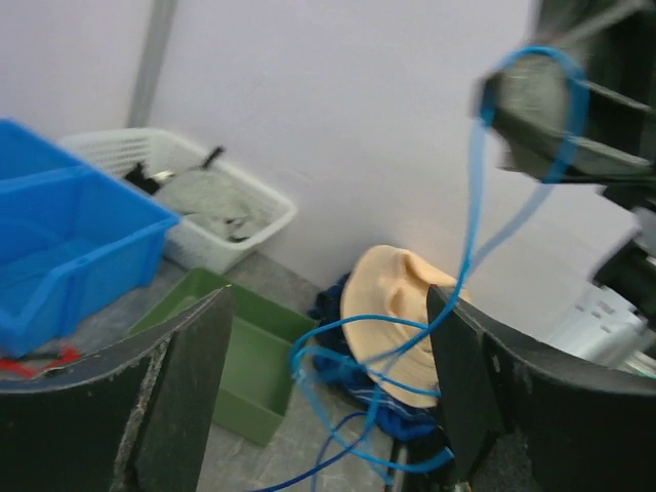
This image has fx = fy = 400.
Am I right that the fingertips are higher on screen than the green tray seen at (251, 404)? Yes.
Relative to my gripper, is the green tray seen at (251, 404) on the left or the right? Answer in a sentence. In the photo, the green tray seen at (251, 404) is found to the left of the gripper.
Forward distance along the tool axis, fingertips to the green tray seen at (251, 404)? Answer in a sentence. The fingertips would draw even with the green tray seen at (251, 404) after a forward move of 2.5 inches.
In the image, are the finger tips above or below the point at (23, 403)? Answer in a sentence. In the image, the finger tips are above the point at (23, 403).
